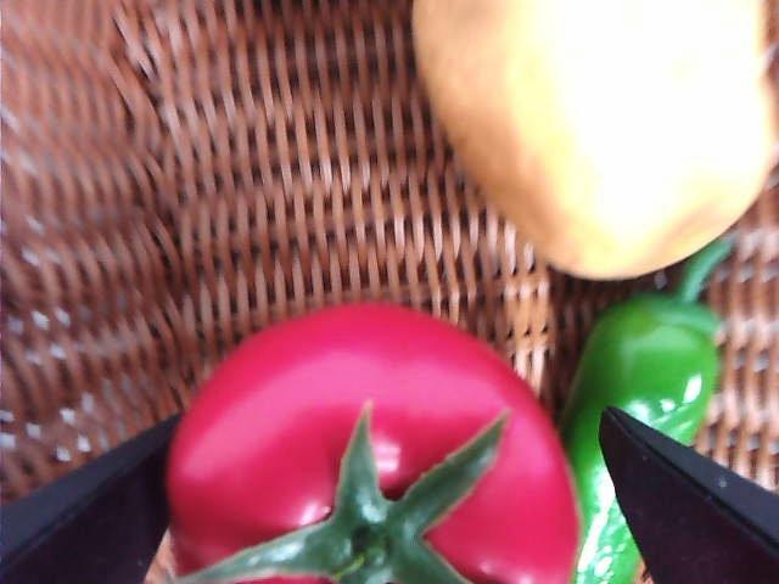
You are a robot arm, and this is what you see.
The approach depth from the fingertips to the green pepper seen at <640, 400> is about 0.012 m.
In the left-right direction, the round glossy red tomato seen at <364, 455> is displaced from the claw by 0.007 m to the left.
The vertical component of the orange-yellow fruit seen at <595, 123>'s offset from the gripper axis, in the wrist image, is 0.064 m up.
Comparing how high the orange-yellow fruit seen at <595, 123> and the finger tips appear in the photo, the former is higher.
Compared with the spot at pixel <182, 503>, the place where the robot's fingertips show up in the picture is higher.
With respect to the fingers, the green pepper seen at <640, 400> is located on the right.
